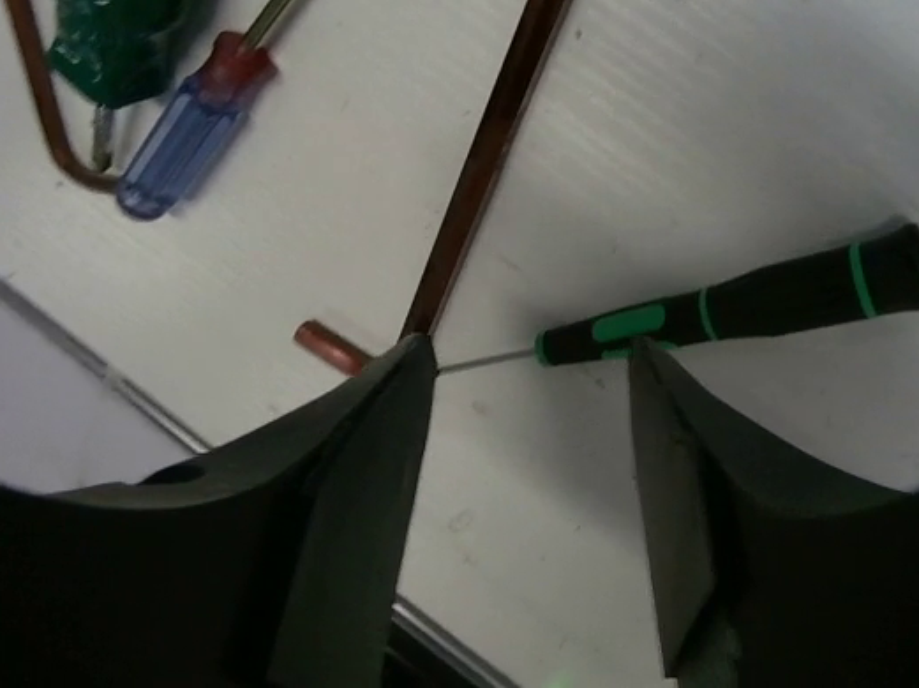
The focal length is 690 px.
### gripper left or right of the blue-handled screwdriver near column 200, row 122?
[A] left
[B] right
B

### Which lateral direction should the slim black-and-green screwdriver near column 879, row 277 be displaced in so that it is horizontally centred in the frame, the camera remaining stationary?
[A] left
[B] right
A

### In the direction the gripper is pointing, would moving 9 centimetres take the fingertips beyond the blue-handled screwdriver near column 200, row 122?
[A] Yes
[B] No
A

